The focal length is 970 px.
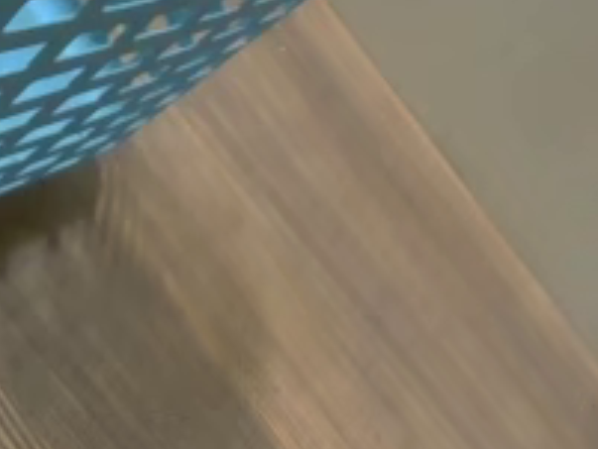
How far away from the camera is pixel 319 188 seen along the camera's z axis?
0.668 m

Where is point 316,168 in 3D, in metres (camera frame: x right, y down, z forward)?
(0.010, -0.038, 0.681)

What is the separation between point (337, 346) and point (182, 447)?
6.09 inches

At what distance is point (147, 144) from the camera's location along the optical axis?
0.563 m

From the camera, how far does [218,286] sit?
0.543 meters

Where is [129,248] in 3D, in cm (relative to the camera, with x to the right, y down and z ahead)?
(-9.1, 1.3, 50.8)

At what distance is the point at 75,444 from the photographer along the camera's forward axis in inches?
16.49

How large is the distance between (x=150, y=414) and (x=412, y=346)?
239 millimetres

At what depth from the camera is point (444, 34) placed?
2.620 ft

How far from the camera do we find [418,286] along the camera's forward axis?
69.0 cm

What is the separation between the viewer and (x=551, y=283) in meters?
0.826

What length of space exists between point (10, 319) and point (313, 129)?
328 millimetres

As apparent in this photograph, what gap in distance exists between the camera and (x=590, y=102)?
767 mm

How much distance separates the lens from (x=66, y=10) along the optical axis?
0.241 m

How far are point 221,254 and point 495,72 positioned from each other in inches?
13.15

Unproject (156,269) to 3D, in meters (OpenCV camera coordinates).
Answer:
(-0.078, 0.024, 0.515)
